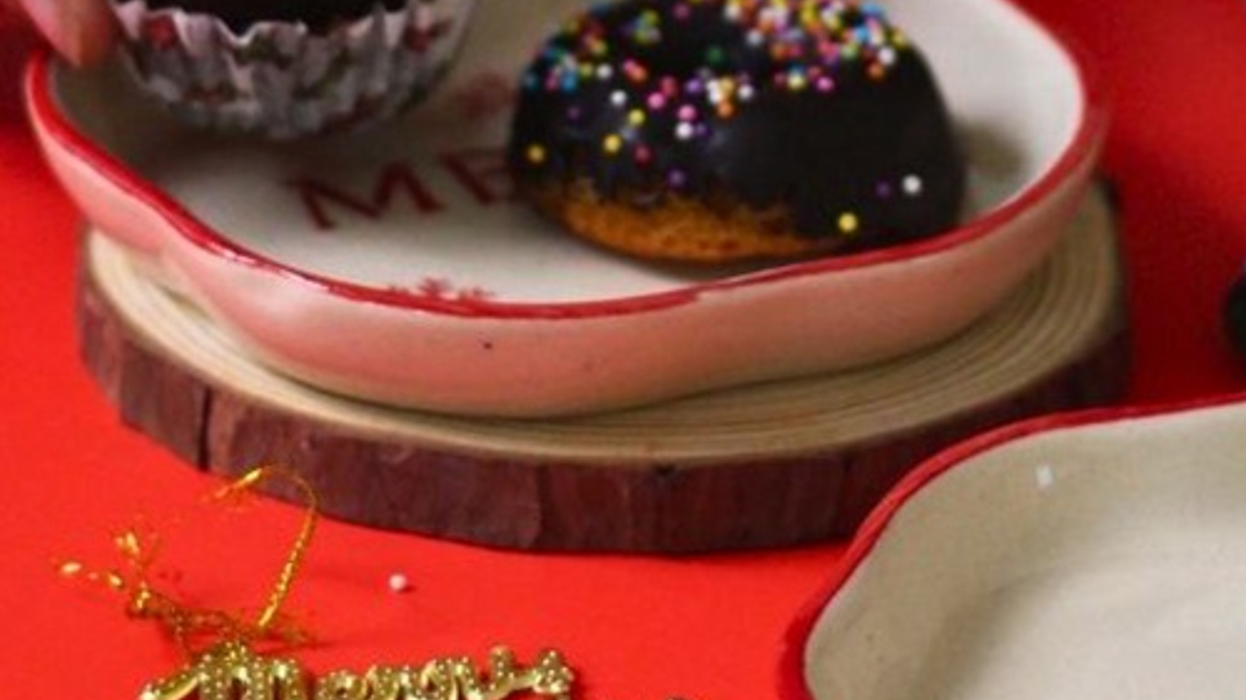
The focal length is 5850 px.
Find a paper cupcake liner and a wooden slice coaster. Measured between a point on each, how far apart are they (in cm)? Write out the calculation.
Paper cupcake liner: pixel (320, 51), depth ≈ 81.6 cm
Wooden slice coaster: pixel (619, 452), depth ≈ 76.5 cm
Gap across the image ≈ 6.6 cm
Depth gap = 81.6 - 76.5 = 5.1 cm
Distance = √(gap across the image² + depth gap²) = √(6.6² + 5.1²) = 8.3 cm
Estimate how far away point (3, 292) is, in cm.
82.8
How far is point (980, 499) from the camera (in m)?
0.745
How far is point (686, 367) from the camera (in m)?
0.769
